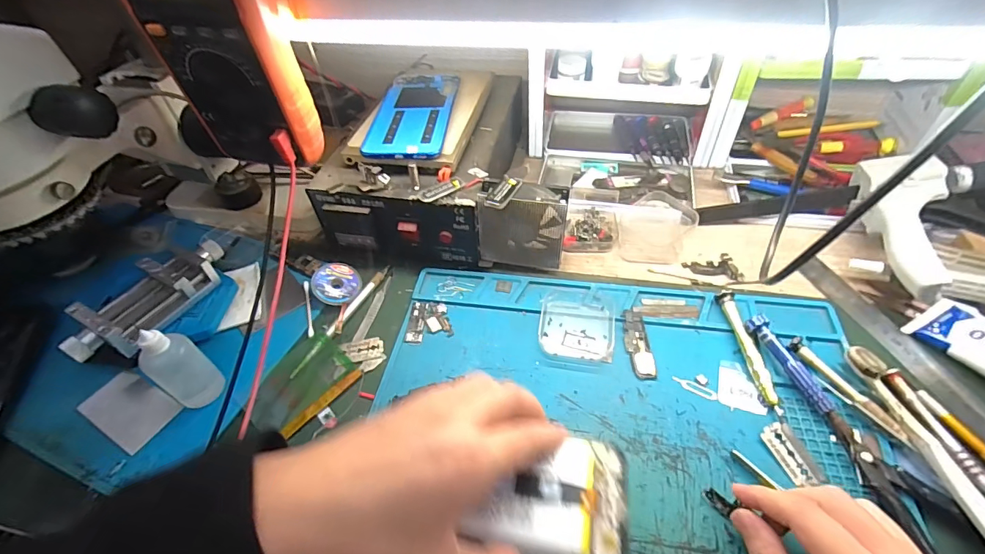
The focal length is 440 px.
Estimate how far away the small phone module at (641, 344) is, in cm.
37.9
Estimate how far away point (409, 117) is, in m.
0.457
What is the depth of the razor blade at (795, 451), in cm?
31.1
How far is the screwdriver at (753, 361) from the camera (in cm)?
36.4
